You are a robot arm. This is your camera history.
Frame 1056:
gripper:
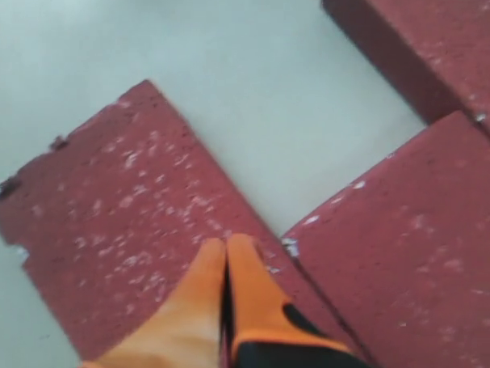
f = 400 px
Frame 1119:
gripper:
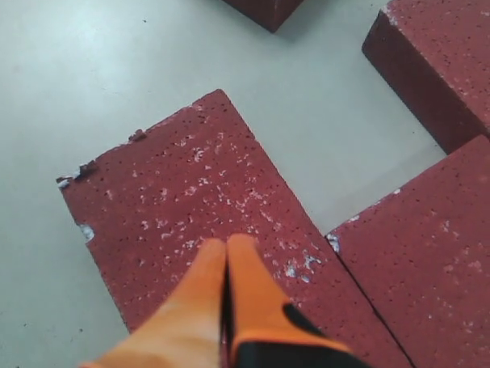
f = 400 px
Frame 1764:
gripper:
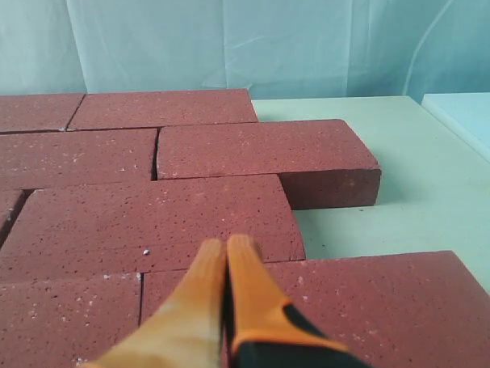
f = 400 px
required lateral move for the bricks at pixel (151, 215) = left
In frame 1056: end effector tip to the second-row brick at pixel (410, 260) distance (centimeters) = 11.7
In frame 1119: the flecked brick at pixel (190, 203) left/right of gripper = left
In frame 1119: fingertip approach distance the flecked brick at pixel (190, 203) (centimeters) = 11.2
